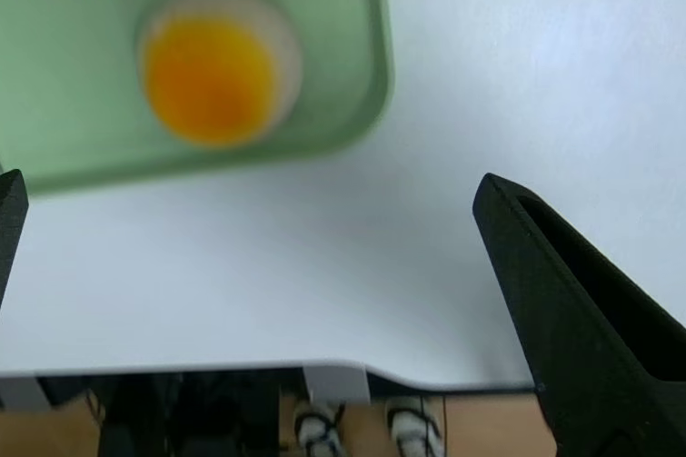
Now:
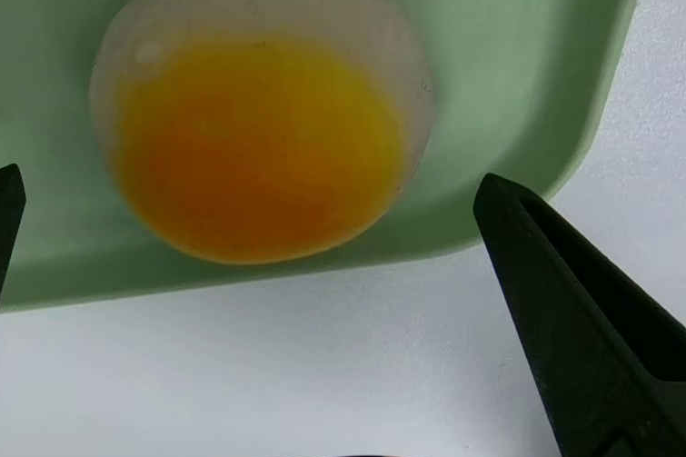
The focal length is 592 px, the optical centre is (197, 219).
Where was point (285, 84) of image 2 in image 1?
[212, 37]
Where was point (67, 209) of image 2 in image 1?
[128, 131]
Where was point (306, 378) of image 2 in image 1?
[279, 274]
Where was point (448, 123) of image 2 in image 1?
[327, 79]
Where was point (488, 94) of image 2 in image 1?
[345, 61]
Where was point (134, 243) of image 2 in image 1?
[164, 155]
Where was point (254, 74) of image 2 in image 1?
[198, 33]
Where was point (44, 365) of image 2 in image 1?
[112, 252]
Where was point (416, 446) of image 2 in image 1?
[371, 353]
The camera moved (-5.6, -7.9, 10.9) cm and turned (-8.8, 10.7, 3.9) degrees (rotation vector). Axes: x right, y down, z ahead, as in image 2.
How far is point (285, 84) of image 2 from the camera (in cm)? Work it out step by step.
In image 1: (212, 37)
Lens distortion: small
With the camera's turn undone = (212, 37) rotated by (8.8, -10.7, -3.9) degrees = (81, -69)
Shift in x = 81 - 285 = -204 px
Pixels from centre = 81 - 197 = -116 px
Depth = (focal length * move right - pixels from centre * move ahead) / shift = (592 * (-5.6) - (-116) * 10.9) / (-204) = (-3315.2 - (-1264.4)) / (-204) = -2050.8 / (-204) = 10.1 cm
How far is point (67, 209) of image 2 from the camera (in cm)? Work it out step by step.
In image 1: (128, 131)
Lens distortion: small
With the camera's turn undone = (128, 131) rotated by (8.8, -10.7, -3.9) degrees = (-2, 38)
Shift in y = 38 - 209 = -171 px
Pixels from centre = 38 - 219 = -181 px
Depth = (focal length * move down - pixels from centre * move ahead) / shift = (592 * (-7.9) - (-181) * 10.9) / (-171) = (-4676.8 - (-1972.9)) / (-171) = -2703.9 / (-171) = 15.8 cm
